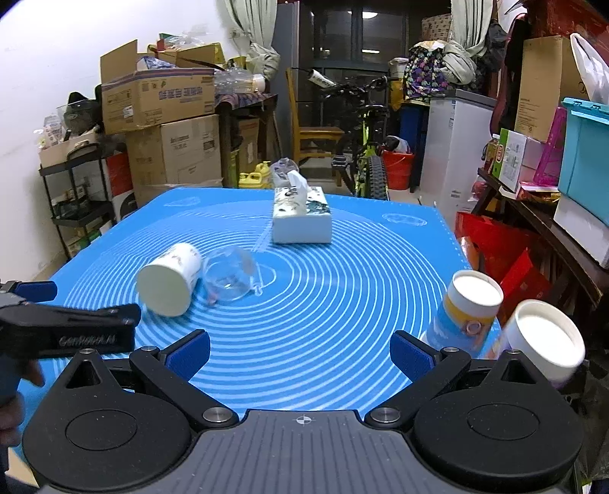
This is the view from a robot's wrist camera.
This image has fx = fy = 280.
How far off is the spot at (225, 226) from whoever took this picture? Measure in cm. Return JSON.
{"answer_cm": 49.7}

From where the camera sits, does the spot at (343, 247) lie nearer than the spot at (443, 405)? Return JSON.
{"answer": false}

Tell which is farther away: the spot at (227, 104) or the spot at (247, 259). Return JSON.
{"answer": "spot at (227, 104)"}

How much depth separates the spot at (467, 103) from the spot at (251, 134)? Measure in cm. Return JSON.
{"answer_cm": 57.2}

